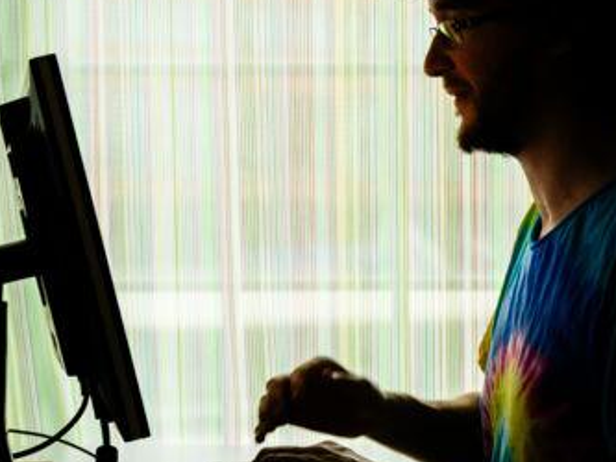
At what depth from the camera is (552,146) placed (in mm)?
1488

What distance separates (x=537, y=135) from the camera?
1.50 metres

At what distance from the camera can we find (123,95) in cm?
304

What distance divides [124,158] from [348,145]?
0.52 m

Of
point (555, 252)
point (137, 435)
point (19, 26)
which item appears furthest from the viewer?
point (19, 26)

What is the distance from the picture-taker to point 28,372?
2990 millimetres

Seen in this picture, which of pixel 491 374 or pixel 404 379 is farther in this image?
pixel 404 379

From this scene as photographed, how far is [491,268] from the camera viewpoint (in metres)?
3.03

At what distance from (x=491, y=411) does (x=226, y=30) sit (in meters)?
1.72

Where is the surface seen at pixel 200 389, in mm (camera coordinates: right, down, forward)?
(-249, 369, 3035)

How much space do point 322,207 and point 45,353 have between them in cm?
72

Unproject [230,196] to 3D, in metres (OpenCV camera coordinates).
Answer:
(-0.18, -0.08, 3.04)

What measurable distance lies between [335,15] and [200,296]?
0.73 m

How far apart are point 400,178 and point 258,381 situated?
1.91 ft

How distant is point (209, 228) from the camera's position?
9.95 feet

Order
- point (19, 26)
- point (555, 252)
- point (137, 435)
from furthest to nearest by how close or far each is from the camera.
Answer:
point (19, 26), point (555, 252), point (137, 435)

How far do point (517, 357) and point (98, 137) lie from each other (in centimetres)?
180

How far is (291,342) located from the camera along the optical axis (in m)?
3.04

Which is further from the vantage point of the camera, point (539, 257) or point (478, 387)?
point (478, 387)

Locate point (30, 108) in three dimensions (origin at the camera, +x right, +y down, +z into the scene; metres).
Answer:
(-0.29, -0.13, 1.38)

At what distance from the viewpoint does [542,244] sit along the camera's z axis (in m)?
1.46

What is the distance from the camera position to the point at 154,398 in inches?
119

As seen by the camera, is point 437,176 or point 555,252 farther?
point 437,176
